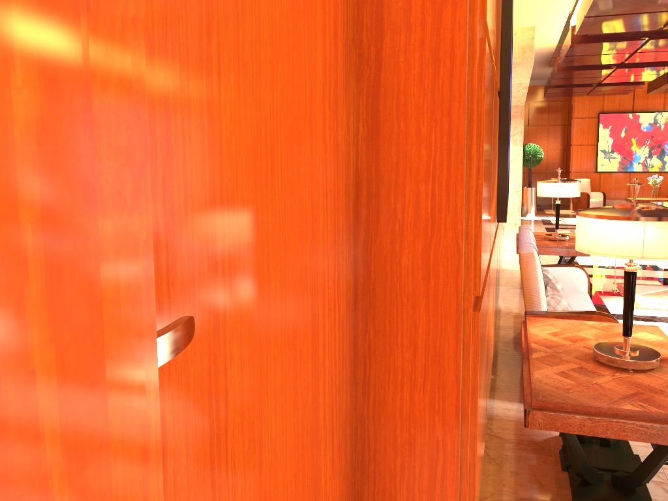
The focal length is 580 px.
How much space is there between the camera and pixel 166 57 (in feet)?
2.56

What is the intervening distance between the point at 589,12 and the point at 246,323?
289 inches

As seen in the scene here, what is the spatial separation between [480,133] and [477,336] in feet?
1.99

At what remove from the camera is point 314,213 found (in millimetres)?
1389

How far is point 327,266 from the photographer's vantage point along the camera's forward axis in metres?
1.50

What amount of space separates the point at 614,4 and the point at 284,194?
6.91 meters

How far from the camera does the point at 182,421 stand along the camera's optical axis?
2.78 feet

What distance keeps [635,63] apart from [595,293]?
22.6ft

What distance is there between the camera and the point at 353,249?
1745mm

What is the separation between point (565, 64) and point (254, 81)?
36.6ft

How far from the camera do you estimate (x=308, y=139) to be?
1335mm

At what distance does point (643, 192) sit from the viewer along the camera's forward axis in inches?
662

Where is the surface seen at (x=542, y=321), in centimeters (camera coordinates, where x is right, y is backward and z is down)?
(115, -320, 52)

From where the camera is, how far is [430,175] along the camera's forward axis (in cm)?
166

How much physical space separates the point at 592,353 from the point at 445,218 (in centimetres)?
146

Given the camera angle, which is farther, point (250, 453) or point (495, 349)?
point (495, 349)

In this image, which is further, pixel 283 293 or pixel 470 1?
pixel 470 1

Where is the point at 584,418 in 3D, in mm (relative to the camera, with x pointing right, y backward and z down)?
(900, -2079, 687)

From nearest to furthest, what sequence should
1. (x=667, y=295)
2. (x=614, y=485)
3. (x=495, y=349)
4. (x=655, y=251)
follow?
1. (x=655, y=251)
2. (x=614, y=485)
3. (x=495, y=349)
4. (x=667, y=295)

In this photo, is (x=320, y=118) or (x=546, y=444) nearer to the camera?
(x=320, y=118)

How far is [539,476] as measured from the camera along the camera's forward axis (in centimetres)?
275

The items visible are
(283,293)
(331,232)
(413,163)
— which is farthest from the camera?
(413,163)

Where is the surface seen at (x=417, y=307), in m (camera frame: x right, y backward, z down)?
(0.25, -1.71, 0.24)
